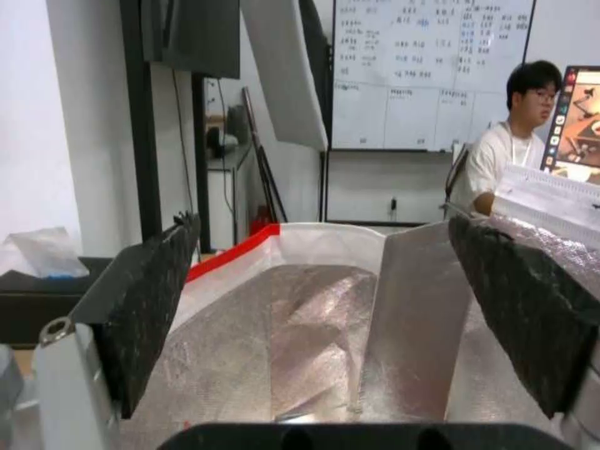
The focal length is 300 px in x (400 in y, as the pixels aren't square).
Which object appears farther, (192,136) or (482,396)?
(192,136)

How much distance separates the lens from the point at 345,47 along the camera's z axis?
8.120 ft

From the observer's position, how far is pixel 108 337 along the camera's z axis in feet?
0.23

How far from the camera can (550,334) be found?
7.9cm

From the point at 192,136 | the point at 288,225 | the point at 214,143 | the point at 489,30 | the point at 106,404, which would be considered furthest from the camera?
the point at 489,30

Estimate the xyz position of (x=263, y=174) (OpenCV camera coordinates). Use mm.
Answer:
(-331, -337, 2778)

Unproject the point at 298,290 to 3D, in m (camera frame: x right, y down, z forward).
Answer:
(-0.001, 0.046, 0.281)

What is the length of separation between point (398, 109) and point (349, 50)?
55.9 centimetres

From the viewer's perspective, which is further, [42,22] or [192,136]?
[192,136]

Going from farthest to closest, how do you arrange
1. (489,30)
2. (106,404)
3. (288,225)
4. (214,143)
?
(489,30) → (214,143) → (288,225) → (106,404)

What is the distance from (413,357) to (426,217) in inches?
115.33

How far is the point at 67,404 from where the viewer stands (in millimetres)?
58

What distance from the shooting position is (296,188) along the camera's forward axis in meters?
2.88

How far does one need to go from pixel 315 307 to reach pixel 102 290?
0.23 m

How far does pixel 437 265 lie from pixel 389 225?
9.209 feet

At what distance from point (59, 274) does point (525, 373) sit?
2.363 ft

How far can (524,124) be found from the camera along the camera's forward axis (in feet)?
5.72

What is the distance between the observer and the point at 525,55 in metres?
2.55

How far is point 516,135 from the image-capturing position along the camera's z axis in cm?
179.4

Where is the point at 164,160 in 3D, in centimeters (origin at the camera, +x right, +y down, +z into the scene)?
(-50.7, -17.7, 113.8)

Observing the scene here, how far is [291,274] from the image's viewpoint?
0.892 feet

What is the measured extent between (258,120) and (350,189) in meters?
0.97

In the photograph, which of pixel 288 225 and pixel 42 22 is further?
pixel 42 22
